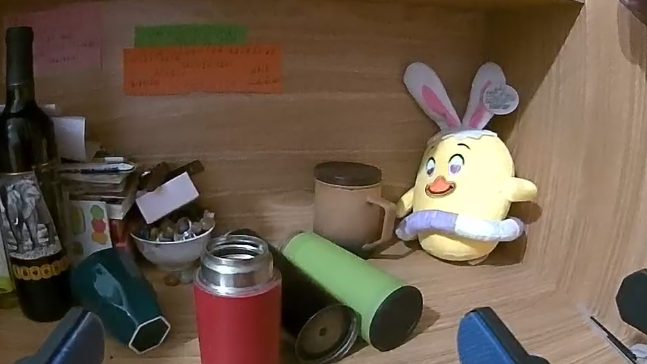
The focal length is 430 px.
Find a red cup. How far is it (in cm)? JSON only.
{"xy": [237, 291], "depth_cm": 26.6}
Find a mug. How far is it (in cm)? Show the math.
Position in the image: (352, 215)
Opposite edges: (314, 208), (395, 210)
Apparent span = √((395 - 314)² + (210 - 208)²) = 81 px
Actual span ≈ 10.5 cm
Depth = focal length × actual span / apparent span = 430 × 10.5 / 81 = 55.7 cm
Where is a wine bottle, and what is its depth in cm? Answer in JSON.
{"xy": [25, 153], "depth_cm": 34.2}
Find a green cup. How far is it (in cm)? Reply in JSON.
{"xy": [391, 306], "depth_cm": 35.6}
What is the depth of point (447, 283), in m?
0.492
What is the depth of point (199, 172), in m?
0.573
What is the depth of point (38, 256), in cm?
36.3
